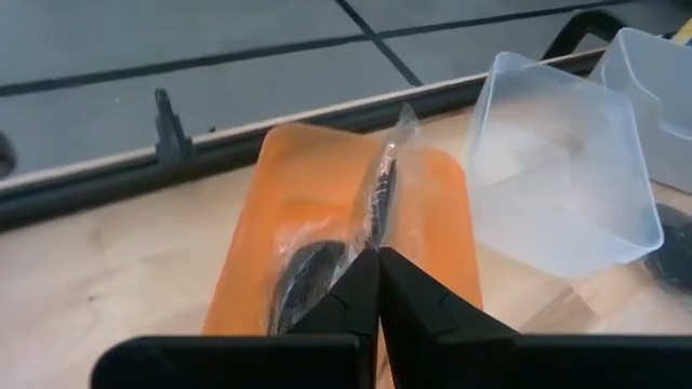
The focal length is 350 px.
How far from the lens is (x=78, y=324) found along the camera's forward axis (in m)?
0.195

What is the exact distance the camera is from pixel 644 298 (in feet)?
0.889

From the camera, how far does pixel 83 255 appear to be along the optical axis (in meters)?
0.218

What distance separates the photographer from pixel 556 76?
0.327m

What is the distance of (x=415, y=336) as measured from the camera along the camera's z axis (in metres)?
0.067

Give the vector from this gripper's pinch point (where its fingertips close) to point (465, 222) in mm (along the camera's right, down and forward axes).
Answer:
(58, -5, 94)

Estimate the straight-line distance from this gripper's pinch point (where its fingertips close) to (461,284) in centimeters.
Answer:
9.4

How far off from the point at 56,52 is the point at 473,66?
2181 millimetres

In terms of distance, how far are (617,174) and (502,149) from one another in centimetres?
9.8

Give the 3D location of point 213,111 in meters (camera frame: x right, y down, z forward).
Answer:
(-0.581, -0.373, 1.503)

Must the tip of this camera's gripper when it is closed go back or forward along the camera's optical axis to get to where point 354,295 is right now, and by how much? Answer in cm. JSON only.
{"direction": "back", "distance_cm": 3.7}

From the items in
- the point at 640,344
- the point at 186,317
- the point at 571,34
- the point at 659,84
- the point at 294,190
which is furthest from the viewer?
the point at 571,34

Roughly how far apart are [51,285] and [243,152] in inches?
5.76

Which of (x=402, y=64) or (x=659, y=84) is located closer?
(x=659, y=84)

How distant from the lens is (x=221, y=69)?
168.8 centimetres

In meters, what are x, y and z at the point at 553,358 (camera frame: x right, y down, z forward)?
(0.021, 0.016, 0.035)

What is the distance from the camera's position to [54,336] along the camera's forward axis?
0.190 m

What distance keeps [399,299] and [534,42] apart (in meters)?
3.002

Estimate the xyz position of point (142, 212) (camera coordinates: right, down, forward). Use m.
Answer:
(-0.144, 0.010, 0.242)

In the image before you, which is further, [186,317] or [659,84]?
[659,84]

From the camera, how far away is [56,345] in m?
0.188

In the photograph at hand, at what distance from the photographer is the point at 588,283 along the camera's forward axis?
271mm

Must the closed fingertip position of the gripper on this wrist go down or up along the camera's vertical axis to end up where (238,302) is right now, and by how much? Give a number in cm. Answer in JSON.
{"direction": "down", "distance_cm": 4.3}

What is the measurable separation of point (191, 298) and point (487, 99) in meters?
0.262

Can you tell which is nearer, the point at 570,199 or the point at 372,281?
the point at 372,281

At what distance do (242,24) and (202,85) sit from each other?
0.600m

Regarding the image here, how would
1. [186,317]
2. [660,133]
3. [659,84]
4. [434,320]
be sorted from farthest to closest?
[659,84] → [660,133] → [186,317] → [434,320]
